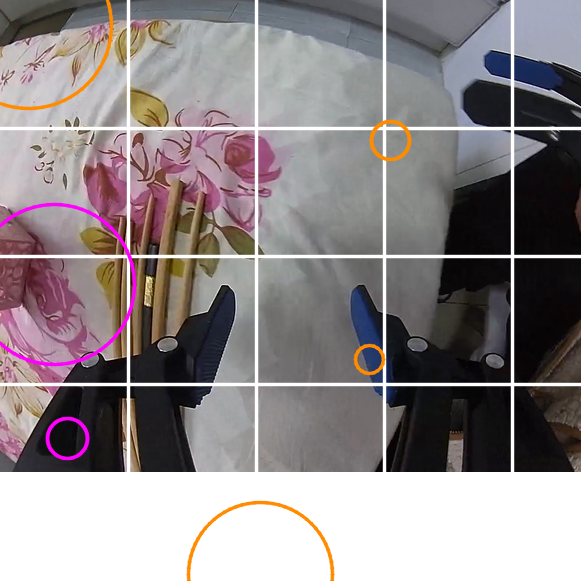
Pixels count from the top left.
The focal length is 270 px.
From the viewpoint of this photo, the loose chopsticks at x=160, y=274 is 16.2 cm away.
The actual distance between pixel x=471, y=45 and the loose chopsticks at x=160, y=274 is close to 74.7 cm.
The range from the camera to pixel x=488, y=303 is 37.1 cm.
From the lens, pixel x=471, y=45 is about 42.2 cm away.
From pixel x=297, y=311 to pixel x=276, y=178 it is 8.8 cm.
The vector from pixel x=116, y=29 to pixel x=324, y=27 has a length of 54.3 cm.
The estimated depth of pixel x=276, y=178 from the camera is 17.6 cm.
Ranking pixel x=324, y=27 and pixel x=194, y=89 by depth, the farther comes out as pixel x=324, y=27.
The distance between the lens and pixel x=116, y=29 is 16.5 cm.
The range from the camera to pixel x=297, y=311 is 17.4 cm.
